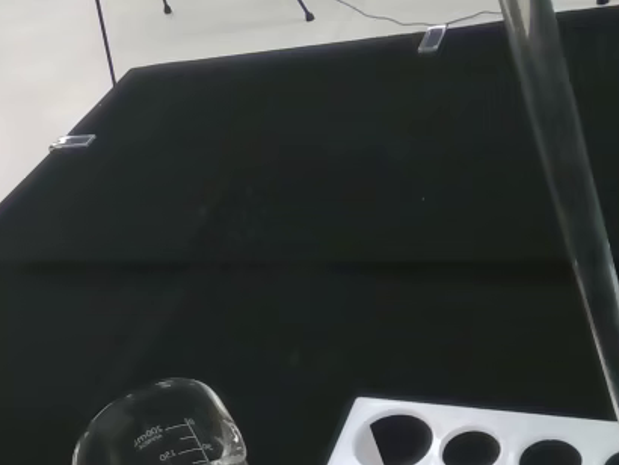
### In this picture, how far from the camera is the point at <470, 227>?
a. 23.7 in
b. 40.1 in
a

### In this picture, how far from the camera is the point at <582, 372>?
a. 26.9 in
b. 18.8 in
b

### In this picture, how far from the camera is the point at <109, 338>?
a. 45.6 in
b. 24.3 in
b

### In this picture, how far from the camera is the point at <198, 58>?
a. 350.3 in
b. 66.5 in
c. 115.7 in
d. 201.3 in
c

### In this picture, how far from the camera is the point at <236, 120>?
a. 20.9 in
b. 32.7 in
b

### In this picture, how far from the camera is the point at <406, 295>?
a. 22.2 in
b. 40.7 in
a

